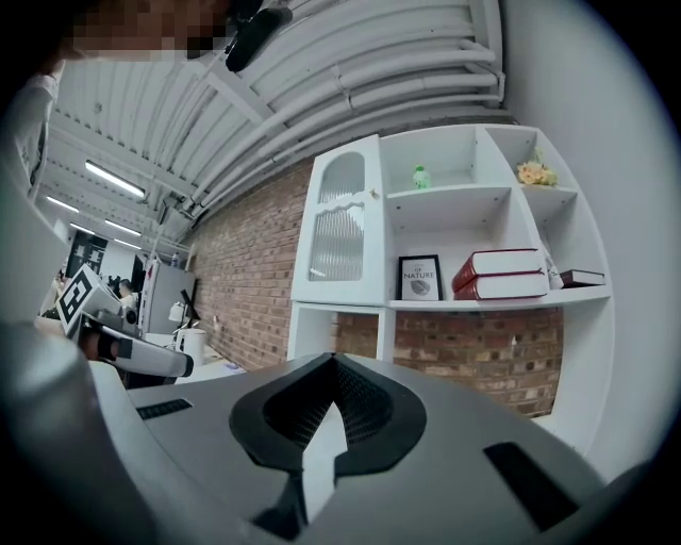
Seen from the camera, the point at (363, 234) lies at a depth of forty-four centimetres.
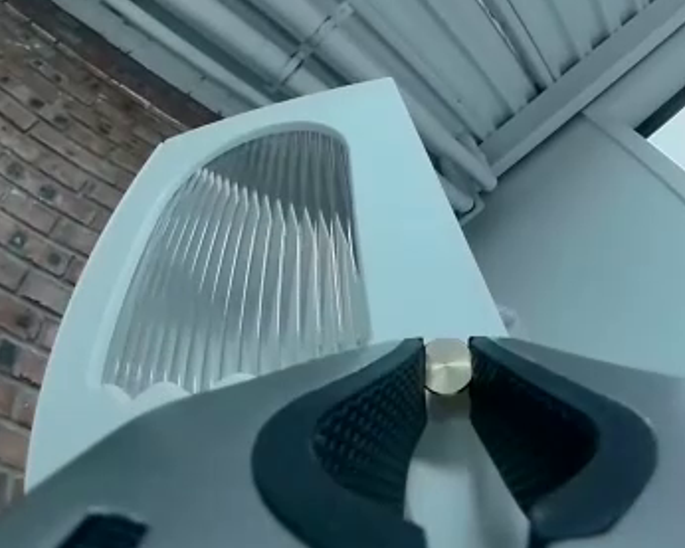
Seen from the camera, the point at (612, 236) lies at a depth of eighty-six centimetres.
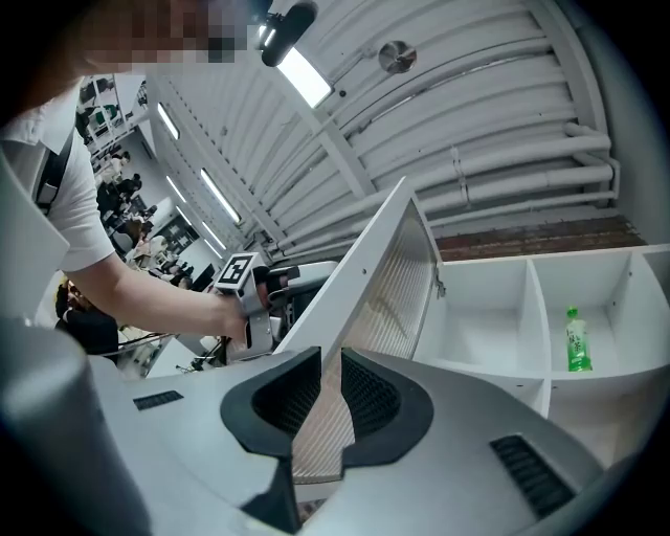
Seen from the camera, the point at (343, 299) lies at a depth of eighteen centimetres.
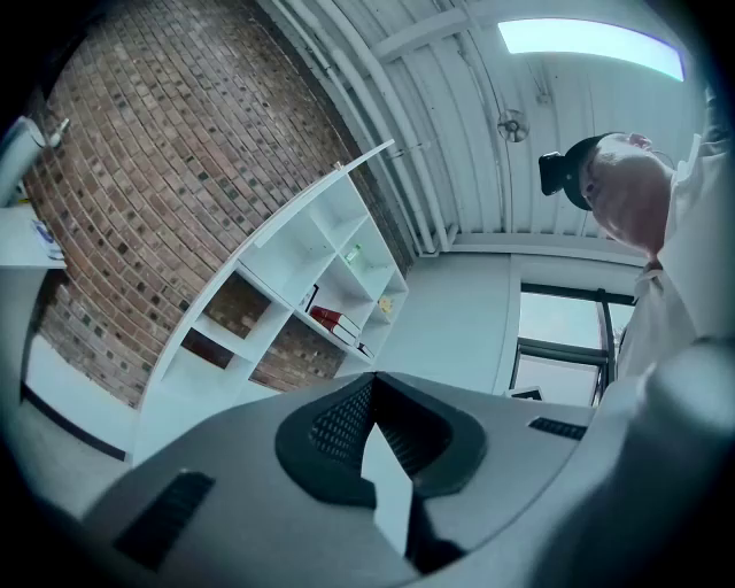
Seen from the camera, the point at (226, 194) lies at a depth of sixty-two centimetres.
